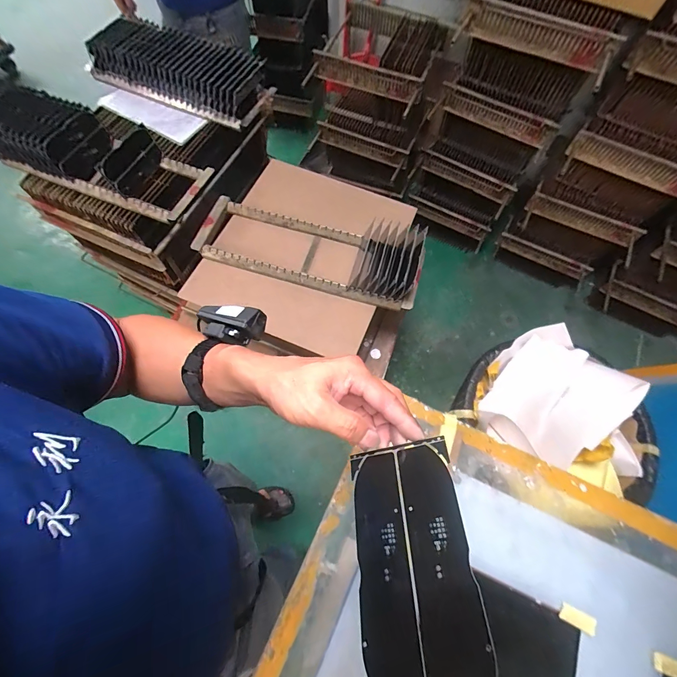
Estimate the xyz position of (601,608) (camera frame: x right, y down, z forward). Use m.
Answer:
(0.377, 0.387, 0.474)

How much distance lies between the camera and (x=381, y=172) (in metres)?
1.56

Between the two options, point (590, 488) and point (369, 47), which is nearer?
point (590, 488)

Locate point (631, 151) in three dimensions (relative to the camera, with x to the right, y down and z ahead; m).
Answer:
(0.971, -0.619, 1.102)

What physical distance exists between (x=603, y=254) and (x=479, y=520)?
58.07 inches

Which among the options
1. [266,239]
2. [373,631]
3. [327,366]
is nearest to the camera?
[327,366]

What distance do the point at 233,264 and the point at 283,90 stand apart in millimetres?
1536

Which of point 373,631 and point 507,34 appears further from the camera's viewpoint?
point 507,34

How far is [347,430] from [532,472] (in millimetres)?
446

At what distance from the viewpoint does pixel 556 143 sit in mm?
1472

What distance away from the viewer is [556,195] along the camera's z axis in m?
1.33

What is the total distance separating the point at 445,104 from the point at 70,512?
151.0cm

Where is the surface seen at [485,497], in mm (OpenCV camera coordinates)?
(235, 253, 529)

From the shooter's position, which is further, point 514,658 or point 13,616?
point 514,658

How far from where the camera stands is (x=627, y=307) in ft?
4.99

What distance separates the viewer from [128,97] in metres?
0.97

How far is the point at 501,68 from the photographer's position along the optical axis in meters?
1.07

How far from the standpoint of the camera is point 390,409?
275 millimetres

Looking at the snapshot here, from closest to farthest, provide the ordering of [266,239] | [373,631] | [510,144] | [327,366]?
1. [327,366]
2. [373,631]
3. [266,239]
4. [510,144]

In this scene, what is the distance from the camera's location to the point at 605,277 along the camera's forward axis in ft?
4.95

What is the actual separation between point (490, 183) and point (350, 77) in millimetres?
690

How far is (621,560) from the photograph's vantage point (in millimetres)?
495

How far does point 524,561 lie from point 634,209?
1365 mm
